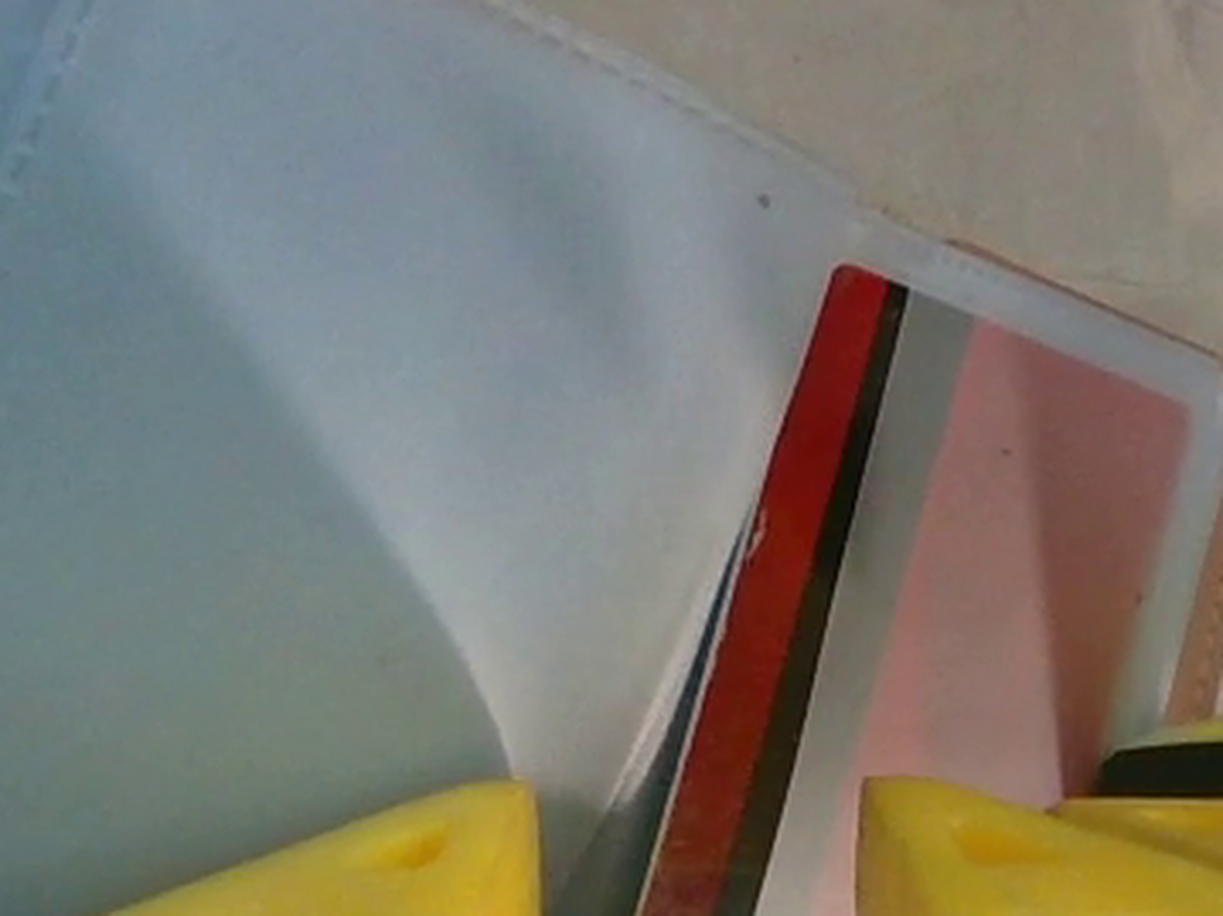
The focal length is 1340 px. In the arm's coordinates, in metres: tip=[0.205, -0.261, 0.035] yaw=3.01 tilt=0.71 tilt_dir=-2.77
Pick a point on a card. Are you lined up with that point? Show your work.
Card: pixel (792, 546)
Where the gripper would land, going straight down: (634, 810)
Offset right in the picture ≈ 0.015 m
Offset up in the picture ≈ 0.018 m
Picture right, in the arm's axes = (cos(yaw), sin(yaw)) = (cos(3.01), sin(3.01)) = (-0.991, 0.131)
Picture up, in the arm's axes = (-sin(yaw), cos(yaw)) = (-0.131, -0.991)
Move = offset right × picture right + offset up × picture up = 0.015 × (-0.991, 0.131) + 0.018 × (-0.131, -0.991) = (-0.017, -0.016) m
Goal = tip + move = (0.205, -0.261) + (-0.017, -0.016) = (0.188, -0.277) m
Distance to move = √((-0.017)² + (-0.016)²) = 0.023 m
Lined up (within 0.02 m)? 0.023 ≥ 0.02, so no
